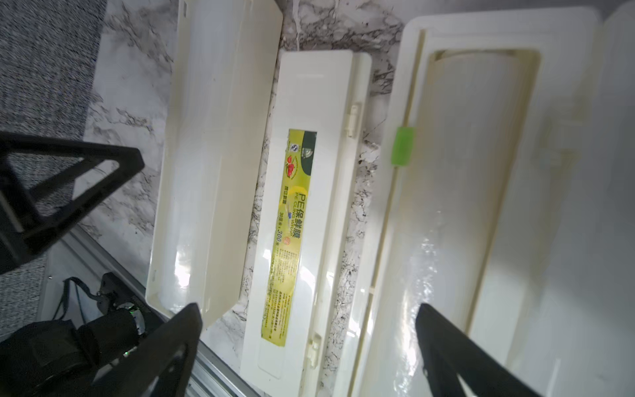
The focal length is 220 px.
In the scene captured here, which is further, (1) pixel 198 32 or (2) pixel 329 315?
(2) pixel 329 315

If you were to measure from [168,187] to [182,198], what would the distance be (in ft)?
0.055

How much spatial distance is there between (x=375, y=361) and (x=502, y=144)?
15.0cm

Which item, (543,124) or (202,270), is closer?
(543,124)

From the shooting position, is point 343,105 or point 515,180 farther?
point 343,105

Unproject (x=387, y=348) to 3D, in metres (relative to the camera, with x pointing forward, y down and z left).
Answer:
(0.149, 0.096, -0.052)

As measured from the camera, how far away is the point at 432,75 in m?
0.137

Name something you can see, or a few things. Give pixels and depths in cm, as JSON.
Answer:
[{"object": "labelled lid", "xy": [299, 223], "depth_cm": 21.7}, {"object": "green clip", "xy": [402, 146], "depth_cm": 14.0}]

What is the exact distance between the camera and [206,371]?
316 mm

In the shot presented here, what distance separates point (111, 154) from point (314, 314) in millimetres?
203

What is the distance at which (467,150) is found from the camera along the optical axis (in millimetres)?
132

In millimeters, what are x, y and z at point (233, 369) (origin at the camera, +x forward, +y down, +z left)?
(299, 220, 103)

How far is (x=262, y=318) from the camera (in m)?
0.233

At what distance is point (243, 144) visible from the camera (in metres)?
0.236

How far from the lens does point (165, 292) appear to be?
22.6 cm

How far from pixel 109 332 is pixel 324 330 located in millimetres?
324

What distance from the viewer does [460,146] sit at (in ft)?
0.437

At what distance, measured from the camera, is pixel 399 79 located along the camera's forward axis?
5.63 inches
